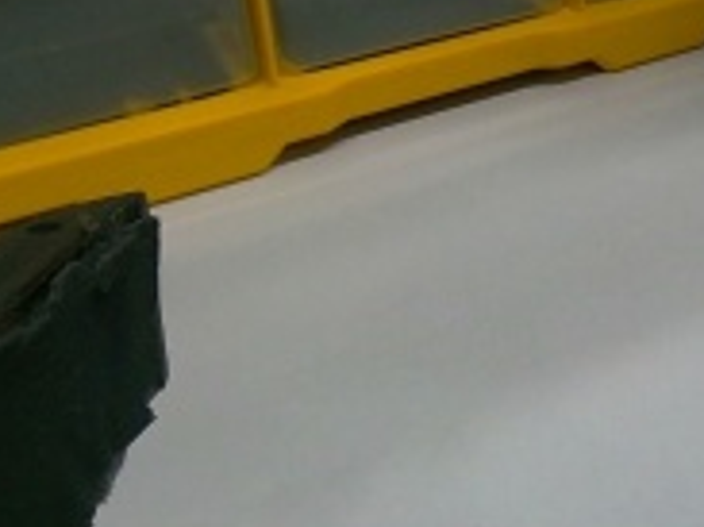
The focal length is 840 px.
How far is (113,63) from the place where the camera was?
0.847ft

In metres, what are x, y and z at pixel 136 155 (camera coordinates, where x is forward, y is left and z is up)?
(0.262, 0.063, 0.033)

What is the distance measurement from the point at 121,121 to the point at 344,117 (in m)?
0.070

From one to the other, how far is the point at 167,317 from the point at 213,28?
0.302 feet

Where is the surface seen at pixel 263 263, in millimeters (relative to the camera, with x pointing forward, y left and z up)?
(244, 24, 0)

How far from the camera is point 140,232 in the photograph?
0.094 meters

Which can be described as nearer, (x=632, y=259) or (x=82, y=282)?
(x=82, y=282)

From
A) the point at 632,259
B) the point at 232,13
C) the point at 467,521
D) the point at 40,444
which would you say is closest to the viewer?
the point at 40,444

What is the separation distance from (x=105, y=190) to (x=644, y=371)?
0.167 metres

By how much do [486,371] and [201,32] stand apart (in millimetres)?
139

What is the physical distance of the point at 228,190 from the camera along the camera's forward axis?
276 millimetres

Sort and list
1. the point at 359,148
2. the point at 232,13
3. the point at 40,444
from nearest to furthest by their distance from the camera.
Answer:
1. the point at 40,444
2. the point at 232,13
3. the point at 359,148

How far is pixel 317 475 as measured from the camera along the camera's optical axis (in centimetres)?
18.5

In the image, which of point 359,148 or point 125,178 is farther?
point 359,148

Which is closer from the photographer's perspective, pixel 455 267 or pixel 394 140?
pixel 455 267

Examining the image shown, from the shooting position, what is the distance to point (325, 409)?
19.9 centimetres

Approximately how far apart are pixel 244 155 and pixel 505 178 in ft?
0.277

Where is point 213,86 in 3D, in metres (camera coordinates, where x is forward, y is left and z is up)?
(0.274, 0.043, 0.057)

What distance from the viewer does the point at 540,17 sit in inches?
11.98

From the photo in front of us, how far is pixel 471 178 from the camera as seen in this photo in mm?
268

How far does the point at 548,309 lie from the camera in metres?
0.215

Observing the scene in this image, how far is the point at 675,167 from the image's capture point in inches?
10.29

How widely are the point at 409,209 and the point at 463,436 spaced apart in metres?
0.089
